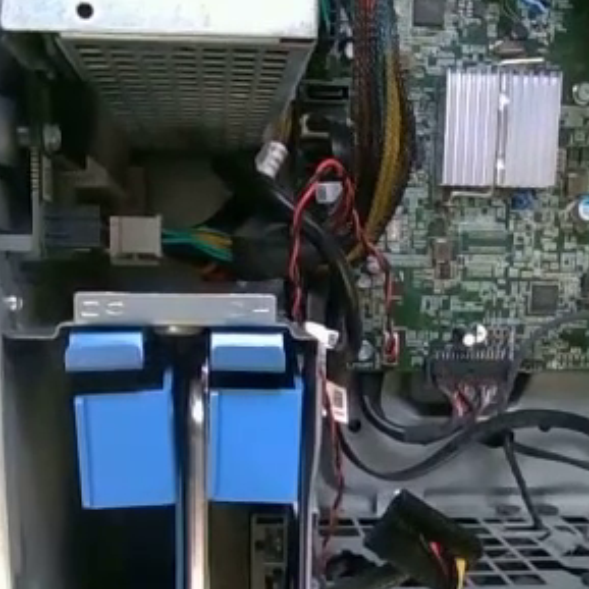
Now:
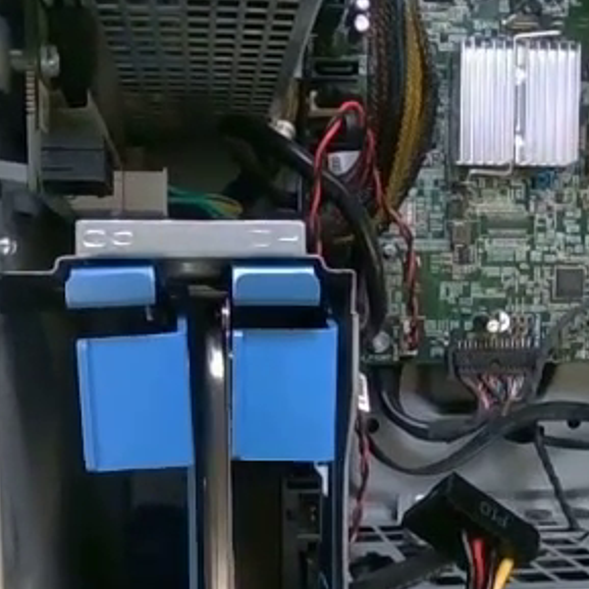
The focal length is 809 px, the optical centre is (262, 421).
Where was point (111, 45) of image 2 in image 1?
[109, 102]
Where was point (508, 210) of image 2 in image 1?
[488, 229]
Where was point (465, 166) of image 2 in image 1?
[448, 187]
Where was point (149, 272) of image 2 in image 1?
[138, 337]
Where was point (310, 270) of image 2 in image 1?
[279, 338]
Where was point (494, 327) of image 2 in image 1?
[470, 340]
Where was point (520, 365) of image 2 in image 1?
[494, 376]
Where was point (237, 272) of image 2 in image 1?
[215, 339]
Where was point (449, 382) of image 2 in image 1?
[427, 388]
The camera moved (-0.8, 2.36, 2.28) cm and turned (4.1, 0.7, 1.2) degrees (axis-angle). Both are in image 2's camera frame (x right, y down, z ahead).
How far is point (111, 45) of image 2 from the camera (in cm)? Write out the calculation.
In image 1: (109, 102)
Lens distortion: small
Without the rotation = (109, 102) rotated by (-4.1, -0.7, -1.2) degrees = (97, 170)
Shift in y = 170 - 45 = 125 px
Pixels from centre = 170 - 421 = -251 px
Depth = (focal length * move down - pixels from centre * move ahead) / shift = (809 * 2.36 - (-251) * 2.28) / 125 = (1909.24 - (-572.28)) / 125 = 2481.52 / 125 = 19.9 cm
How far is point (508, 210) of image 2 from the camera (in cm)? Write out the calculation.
In image 1: (488, 229)
Lens distortion: small
Without the rotation = (488, 229) rotated by (-4.1, -0.7, -1.2) degrees = (471, 285)
Shift in y = 285 - 210 = 75 px
Pixels from centre = 285 - 421 = -136 px
Depth = (focal length * move down - pixels from centre * move ahead) / shift = (809 * 2.36 - (-136) * 2.28) / 75 = (1909.24 - (-310.08)) / 75 = 2219.32 / 75 = 29.6 cm
